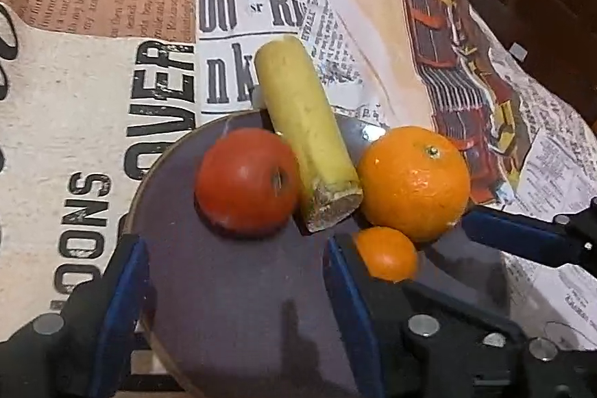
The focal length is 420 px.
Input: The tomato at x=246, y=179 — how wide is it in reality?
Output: 0.046 m
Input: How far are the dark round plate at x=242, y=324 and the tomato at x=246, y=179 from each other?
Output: 0.062 m
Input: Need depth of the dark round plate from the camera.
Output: 0.166 m
